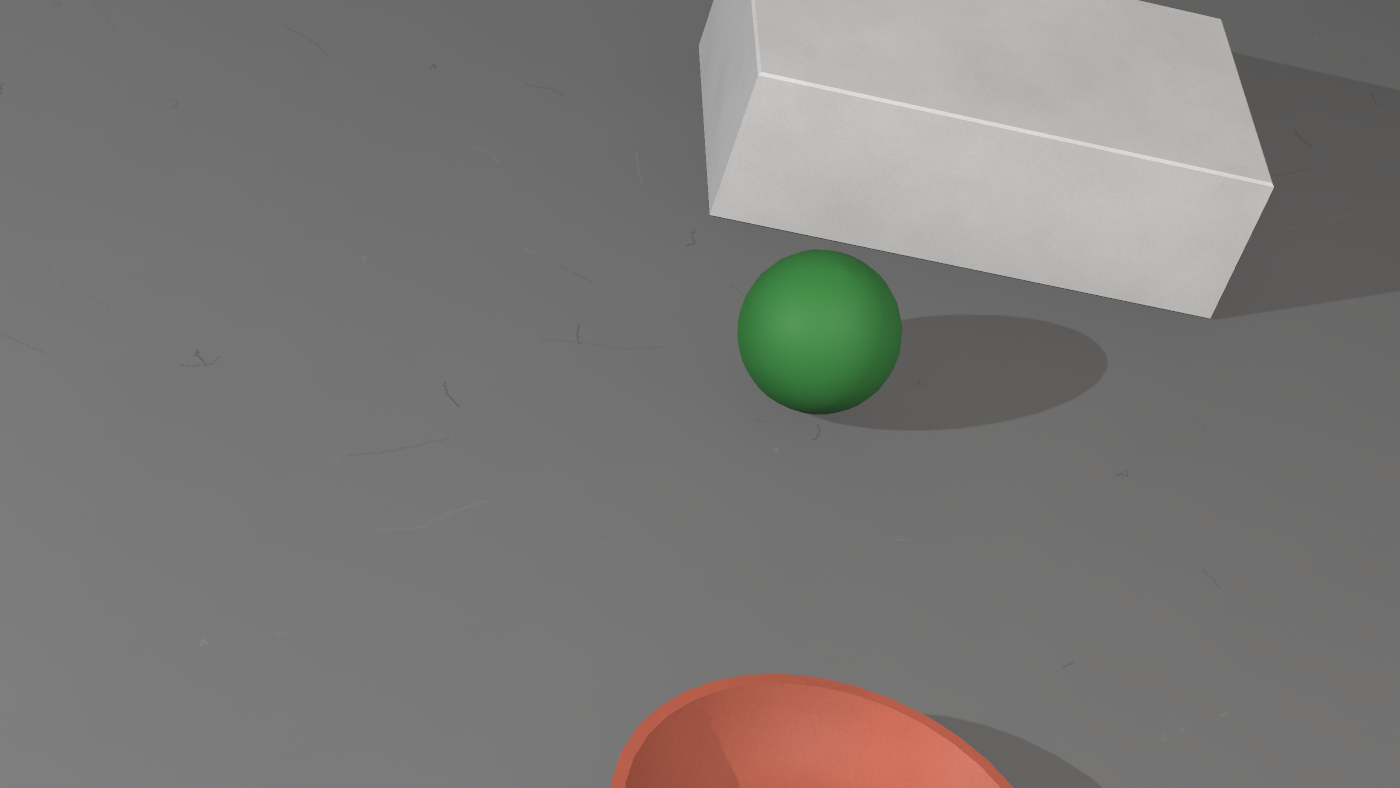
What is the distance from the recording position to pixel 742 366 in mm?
803

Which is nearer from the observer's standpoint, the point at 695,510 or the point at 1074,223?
the point at 695,510

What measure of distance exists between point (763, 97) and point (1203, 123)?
133 mm

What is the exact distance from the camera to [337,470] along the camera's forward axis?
0.727 metres

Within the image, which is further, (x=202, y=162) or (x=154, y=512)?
(x=202, y=162)

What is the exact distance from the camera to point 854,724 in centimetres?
68.7

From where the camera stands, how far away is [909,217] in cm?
85.4

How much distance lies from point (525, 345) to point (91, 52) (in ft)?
0.503

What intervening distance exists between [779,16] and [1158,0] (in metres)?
0.222

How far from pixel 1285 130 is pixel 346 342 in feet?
1.179

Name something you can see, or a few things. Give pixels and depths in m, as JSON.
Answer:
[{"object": "box", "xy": [991, 137], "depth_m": 0.838}]

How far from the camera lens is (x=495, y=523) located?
0.728 m

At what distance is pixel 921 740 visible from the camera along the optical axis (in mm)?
685

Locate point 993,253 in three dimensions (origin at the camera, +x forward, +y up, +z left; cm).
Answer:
(86.3, 4.0, -8.4)

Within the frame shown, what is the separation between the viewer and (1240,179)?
850mm

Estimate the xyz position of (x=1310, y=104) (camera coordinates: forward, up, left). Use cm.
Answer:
(99.8, 9.5, -20.1)

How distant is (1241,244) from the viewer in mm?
864

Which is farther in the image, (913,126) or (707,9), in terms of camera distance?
(707,9)
